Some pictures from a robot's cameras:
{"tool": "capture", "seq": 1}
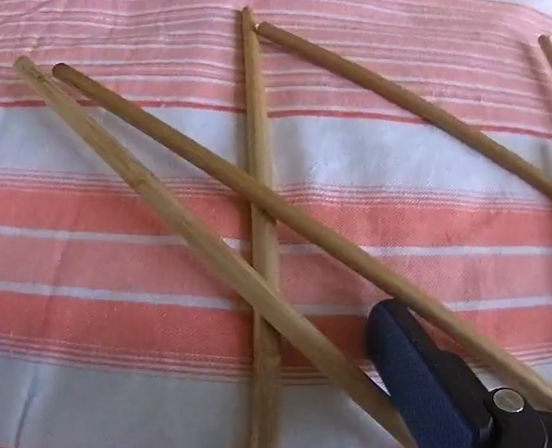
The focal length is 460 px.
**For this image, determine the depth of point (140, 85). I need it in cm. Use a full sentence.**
The photo places point (140, 85) at a depth of 14.4 cm.

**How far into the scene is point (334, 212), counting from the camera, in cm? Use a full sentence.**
The distance from the camera to point (334, 212) comes out to 13.4 cm.

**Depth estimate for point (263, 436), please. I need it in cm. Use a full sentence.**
Judging by eye, point (263, 436) is 10.5 cm from the camera.

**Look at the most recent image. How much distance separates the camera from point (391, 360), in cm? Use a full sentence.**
Measured from the camera, point (391, 360) is 10.5 cm away.

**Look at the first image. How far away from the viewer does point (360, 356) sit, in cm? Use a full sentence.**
Point (360, 356) appears at a camera distance of 11.8 cm.

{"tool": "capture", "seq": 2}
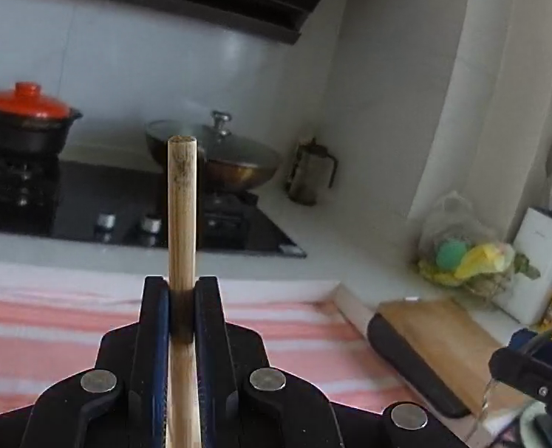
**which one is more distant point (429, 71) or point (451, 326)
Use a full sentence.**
For point (429, 71) versus point (451, 326), the deeper object is point (429, 71).

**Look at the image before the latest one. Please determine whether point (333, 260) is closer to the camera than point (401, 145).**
yes

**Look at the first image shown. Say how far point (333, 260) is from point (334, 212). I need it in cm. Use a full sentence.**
The estimated distance from point (334, 212) to point (333, 260) is 1.5 cm.

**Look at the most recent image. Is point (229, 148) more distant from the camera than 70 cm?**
yes

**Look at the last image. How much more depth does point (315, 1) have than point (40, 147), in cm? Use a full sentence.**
The distance from the camera to point (315, 1) minus the distance to point (40, 147) comes out to 31.4 cm.

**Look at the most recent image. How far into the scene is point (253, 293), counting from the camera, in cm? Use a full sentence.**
Point (253, 293) has a depth from the camera of 84.1 cm.

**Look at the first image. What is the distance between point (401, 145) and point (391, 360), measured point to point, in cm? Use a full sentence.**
Measured point to point, point (401, 145) and point (391, 360) are 7.3 cm apart.

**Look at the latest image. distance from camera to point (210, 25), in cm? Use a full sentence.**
Point (210, 25) is at a depth of 116.6 cm.

